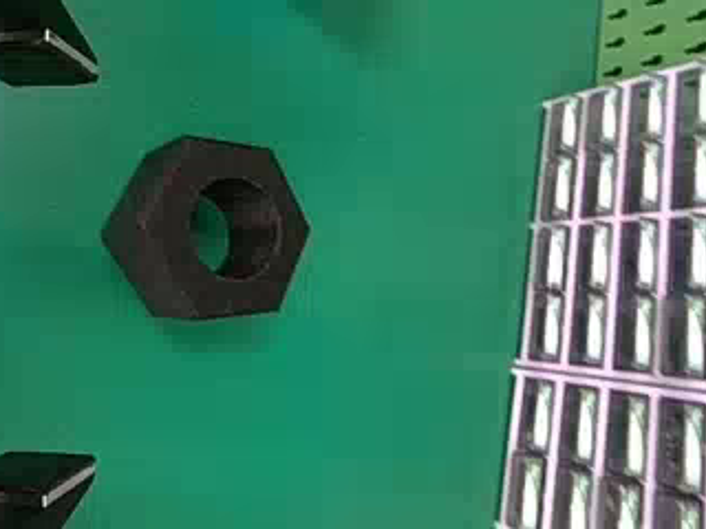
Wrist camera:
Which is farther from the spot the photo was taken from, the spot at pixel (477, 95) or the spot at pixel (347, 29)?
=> The spot at pixel (477, 95).
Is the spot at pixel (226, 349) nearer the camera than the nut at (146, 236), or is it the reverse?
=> The nut at (146, 236).
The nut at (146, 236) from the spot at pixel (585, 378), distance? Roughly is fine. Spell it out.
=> Forty-four centimetres.
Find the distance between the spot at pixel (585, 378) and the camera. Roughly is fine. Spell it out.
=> Forty-eight centimetres.
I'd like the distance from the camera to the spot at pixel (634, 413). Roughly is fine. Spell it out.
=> Forty-four centimetres.
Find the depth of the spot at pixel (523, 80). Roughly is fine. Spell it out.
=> Fifty-six centimetres.
